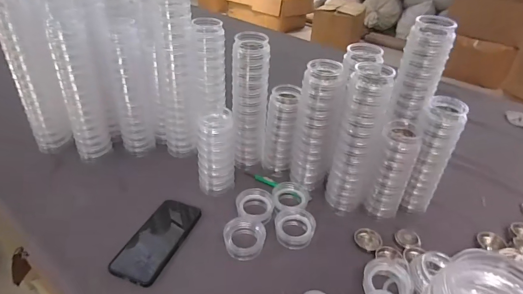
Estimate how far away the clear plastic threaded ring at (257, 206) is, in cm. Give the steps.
Opposite edges: (235, 206), (274, 206)
Actual size across the line of sight ≈ 7.0 cm
Size in the image = 274 − 235 = 39 px
Focal length ≈ 340 px
Depth = focal length × actual size ÷ size in the image = 340 × 7.0 ÷ 39 = 61.0 cm
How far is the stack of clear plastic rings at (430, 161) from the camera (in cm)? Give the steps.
Opposite edges: (452, 97), (409, 212)
Actual size across the line of sight ≈ 22.1 cm
Size in the image = √((452 − 409)² + (212 − 97)²) = 123 px
Depth = focal length × actual size ÷ size in the image = 340 × 22.1 ÷ 123 = 61.1 cm
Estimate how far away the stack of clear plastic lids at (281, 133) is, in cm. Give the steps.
Opposite edges: (287, 84), (272, 171)
Actual size across the line of sight ≈ 18.1 cm
Size in the image = √((287 − 272)² + (171 − 84)²) = 88 px
Depth = focal length × actual size ÷ size in the image = 340 × 18.1 ÷ 88 = 69.9 cm
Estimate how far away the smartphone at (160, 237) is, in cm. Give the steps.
Opposite edges: (183, 202), (126, 279)
Actual size across the line of sight ≈ 15.8 cm
Size in the image = √((183 − 126)² + (279 − 202)²) = 96 px
Depth = focal length × actual size ÷ size in the image = 340 × 15.8 ÷ 96 = 56.0 cm
